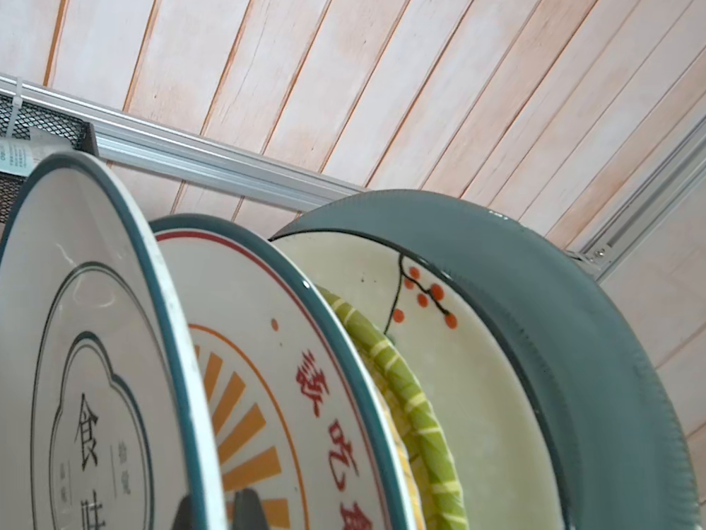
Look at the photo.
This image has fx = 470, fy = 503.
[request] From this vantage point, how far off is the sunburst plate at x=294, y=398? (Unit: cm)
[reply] 13.7
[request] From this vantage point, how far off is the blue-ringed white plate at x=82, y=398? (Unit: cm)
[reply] 13.4
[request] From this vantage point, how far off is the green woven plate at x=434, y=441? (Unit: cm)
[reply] 16.2
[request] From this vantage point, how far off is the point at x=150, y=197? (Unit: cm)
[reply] 42.5
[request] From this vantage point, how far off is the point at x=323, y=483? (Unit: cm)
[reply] 12.8
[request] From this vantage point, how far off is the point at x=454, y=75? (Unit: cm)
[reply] 53.5
